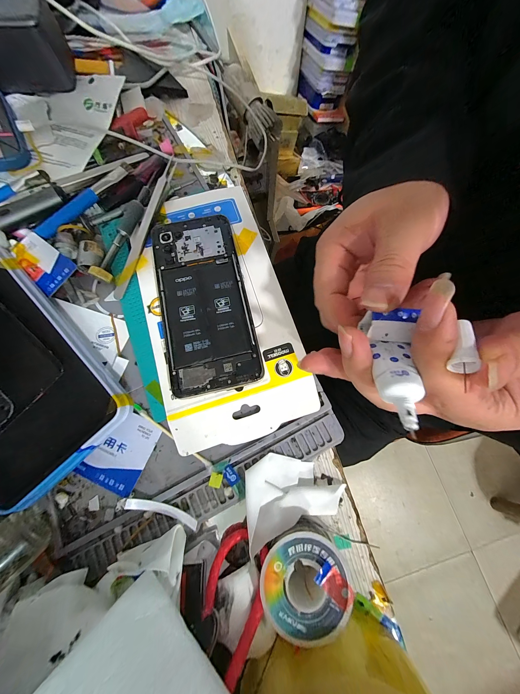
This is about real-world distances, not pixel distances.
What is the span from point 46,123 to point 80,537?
1.231ft

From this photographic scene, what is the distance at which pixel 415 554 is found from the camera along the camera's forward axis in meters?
0.79

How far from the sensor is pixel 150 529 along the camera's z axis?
0.528 feet

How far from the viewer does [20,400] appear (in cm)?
16.2

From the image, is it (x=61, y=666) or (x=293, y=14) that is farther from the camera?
(x=293, y=14)

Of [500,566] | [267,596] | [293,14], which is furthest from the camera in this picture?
[500,566]

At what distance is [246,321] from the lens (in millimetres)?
186

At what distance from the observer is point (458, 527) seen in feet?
2.72

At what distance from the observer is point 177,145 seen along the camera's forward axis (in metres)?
0.25

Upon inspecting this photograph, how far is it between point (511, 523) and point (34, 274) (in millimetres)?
1432

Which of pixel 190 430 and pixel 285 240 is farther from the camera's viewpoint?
pixel 285 240

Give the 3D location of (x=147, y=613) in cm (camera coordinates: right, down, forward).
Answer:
(-5.8, 13.7, 11.7)

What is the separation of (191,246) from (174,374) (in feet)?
0.38

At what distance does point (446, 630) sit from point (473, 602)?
0.14 metres

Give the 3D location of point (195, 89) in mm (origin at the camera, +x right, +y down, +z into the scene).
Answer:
(-83, -332, 292)

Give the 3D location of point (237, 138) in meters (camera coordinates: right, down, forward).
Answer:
(-0.051, -0.461, 0.500)

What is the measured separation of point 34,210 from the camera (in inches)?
7.86

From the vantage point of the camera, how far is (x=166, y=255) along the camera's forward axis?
201mm

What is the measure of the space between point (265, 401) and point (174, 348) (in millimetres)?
84

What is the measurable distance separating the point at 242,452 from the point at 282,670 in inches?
4.55

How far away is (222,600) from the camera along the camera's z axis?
13.9cm

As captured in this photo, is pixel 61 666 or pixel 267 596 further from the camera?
pixel 267 596

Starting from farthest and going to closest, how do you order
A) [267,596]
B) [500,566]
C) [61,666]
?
[500,566] → [267,596] → [61,666]
